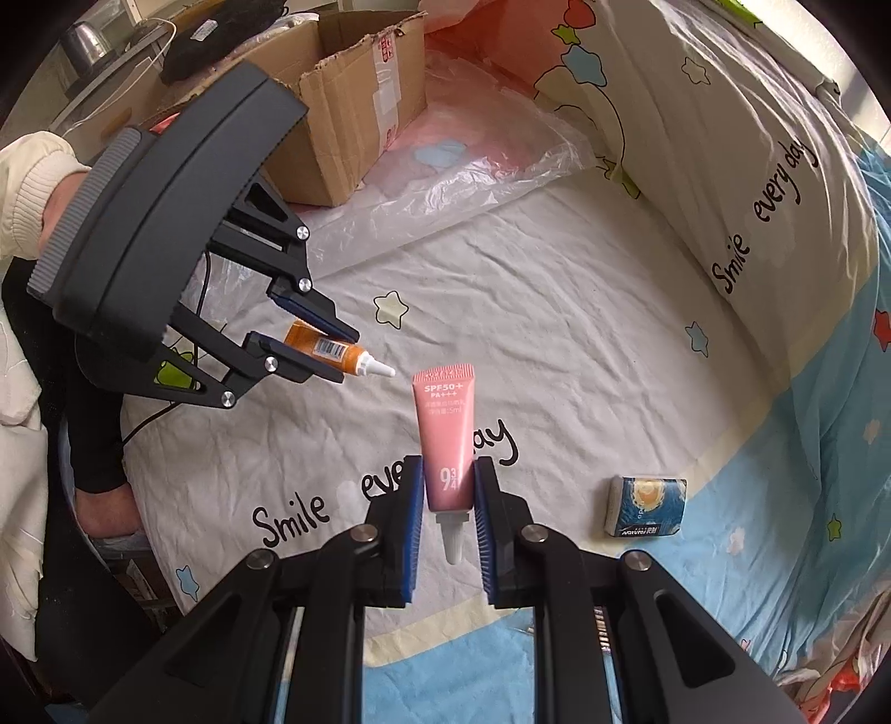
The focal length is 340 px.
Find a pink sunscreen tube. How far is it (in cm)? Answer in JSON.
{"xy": [446, 429], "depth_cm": 12.1}
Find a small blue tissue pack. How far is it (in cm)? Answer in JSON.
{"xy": [646, 504], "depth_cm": 20.3}
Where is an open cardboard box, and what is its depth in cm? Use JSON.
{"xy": [357, 95], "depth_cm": 21.3}
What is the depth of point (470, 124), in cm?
33.2
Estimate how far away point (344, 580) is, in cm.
6.2
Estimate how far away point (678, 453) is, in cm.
23.2
